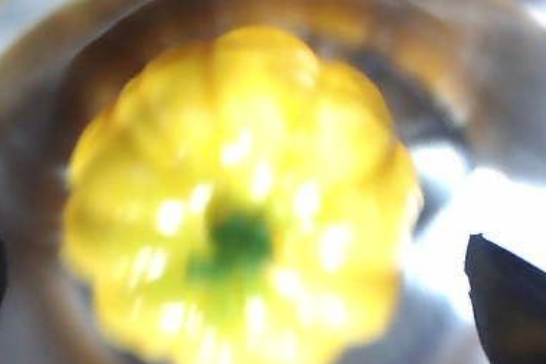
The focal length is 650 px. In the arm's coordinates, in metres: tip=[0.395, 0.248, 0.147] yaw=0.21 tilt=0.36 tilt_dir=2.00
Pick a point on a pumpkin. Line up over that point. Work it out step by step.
Pumpkin: pixel (245, 209)
Spot straight below the gripper: (241, 249)
Error right in the picture ≈ 0.001 m
Error up in the picture ≈ 0.008 m
Picture right, in the arm's axes = (cos(yaw), sin(yaw)) = (cos(0.21), sin(0.21)) = (0.978, 0.208)
Picture up, in the arm's axes = (-sin(yaw), cos(yaw)) = (-0.208, 0.978)
Move = error right × picture right + error up × picture up = 0.001 × (0.978, 0.208) + 0.008 × (-0.208, 0.978) = (-0.001, 0.008) m
Goal = tip + move = (0.395, 0.248) + (-0.001, 0.008) = (0.394, 0.256) m
Distance to move = √((-0.001)² + 0.008²) = 0.008 m
Lined up before moving (within 0.02 m)? 0.008 < 0.02, so yes
